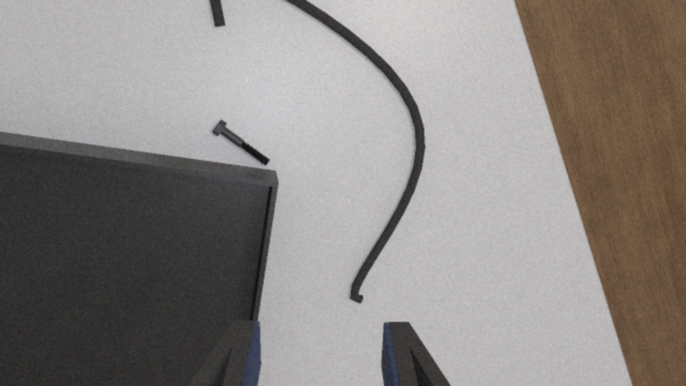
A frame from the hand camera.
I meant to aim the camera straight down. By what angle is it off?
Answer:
15 degrees
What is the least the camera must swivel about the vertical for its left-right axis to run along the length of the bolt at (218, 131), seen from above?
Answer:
38 degrees
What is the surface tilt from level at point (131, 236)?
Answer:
0 degrees
